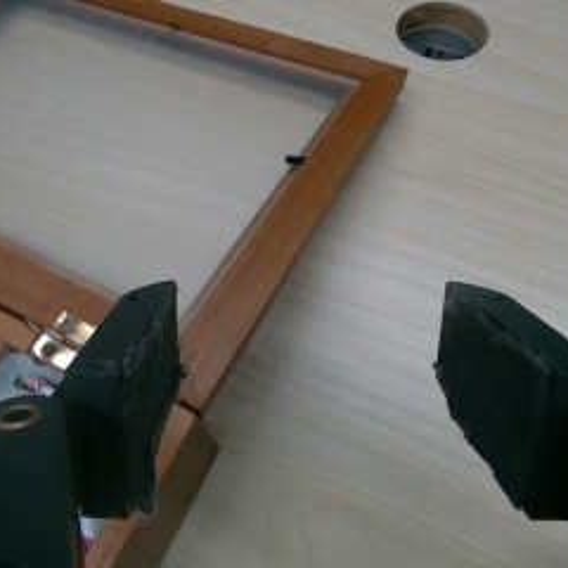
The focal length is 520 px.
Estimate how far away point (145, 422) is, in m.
0.080
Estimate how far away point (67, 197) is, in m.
0.243
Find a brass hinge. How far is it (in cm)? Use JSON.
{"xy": [57, 346], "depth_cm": 15.2}
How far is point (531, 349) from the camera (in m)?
0.075
